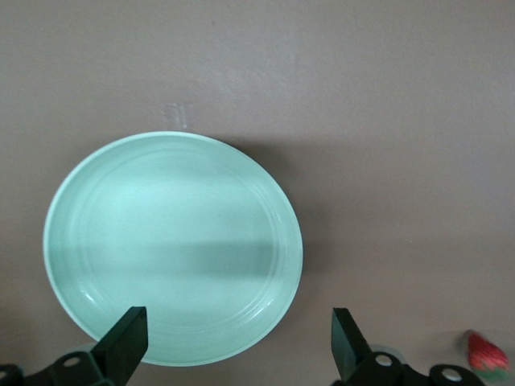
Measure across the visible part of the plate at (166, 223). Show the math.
Physical size ≈ 19.6 cm
Edge pixels: (56, 193), (291, 301)
Size in the image = sqrt((291 - 56)^2 + (301 - 193)^2) = 259 px
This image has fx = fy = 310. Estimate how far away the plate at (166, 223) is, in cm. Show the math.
Distance from the camera = focal length * physical size / size in the image = 310 * 19.6 / 259 = 23.5 cm
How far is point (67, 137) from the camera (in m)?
0.242
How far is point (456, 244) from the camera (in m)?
0.280
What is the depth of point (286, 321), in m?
0.290
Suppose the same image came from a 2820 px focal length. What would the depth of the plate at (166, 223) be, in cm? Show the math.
Distance from the camera = focal length * physical size / size in the image = 2820 * 19.6 / 259 = 213.4 cm
